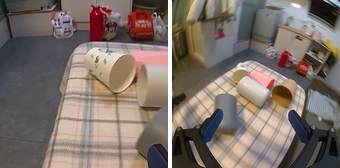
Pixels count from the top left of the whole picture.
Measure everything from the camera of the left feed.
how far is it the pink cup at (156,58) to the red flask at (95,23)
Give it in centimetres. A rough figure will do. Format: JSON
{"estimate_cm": 127}
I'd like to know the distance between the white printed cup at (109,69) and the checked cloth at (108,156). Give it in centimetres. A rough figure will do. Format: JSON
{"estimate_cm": 14}
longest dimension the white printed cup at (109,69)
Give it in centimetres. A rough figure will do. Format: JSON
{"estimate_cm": 10}
